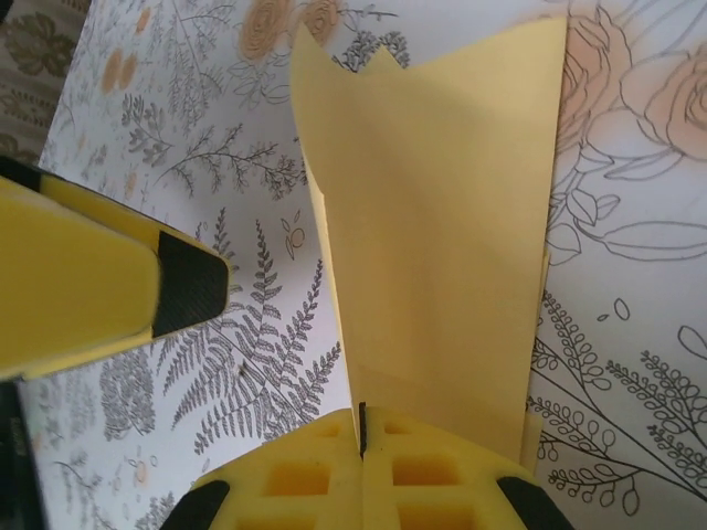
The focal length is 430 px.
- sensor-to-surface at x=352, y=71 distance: 15.6 cm
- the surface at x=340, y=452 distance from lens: 7.0 cm
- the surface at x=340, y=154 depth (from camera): 13.1 cm
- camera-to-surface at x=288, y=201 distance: 16.7 cm
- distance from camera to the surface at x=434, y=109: 12.5 cm
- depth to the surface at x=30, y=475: 30.0 cm
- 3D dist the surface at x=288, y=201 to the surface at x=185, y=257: 6.1 cm
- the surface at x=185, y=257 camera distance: 11.4 cm
